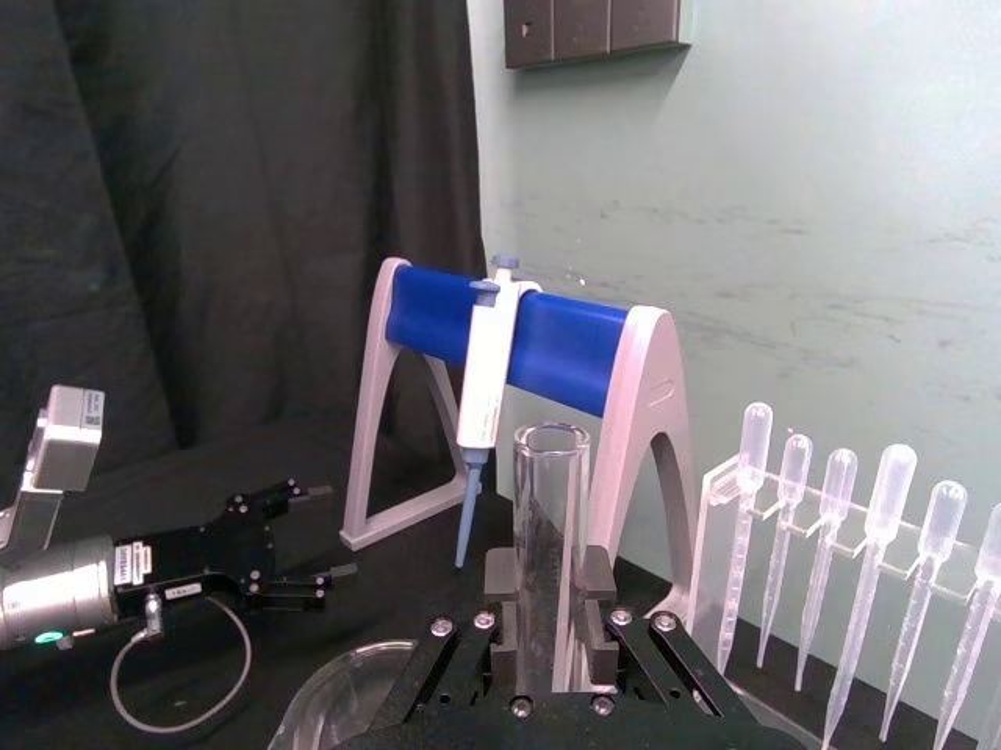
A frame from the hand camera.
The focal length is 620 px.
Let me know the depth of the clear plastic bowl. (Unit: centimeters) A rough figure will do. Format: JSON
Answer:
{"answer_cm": 32}
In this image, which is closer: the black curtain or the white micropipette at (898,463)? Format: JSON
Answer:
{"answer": "white micropipette"}
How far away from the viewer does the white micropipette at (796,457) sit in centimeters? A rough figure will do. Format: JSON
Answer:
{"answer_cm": 33}
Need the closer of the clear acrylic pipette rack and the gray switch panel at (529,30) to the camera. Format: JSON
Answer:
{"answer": "clear acrylic pipette rack"}
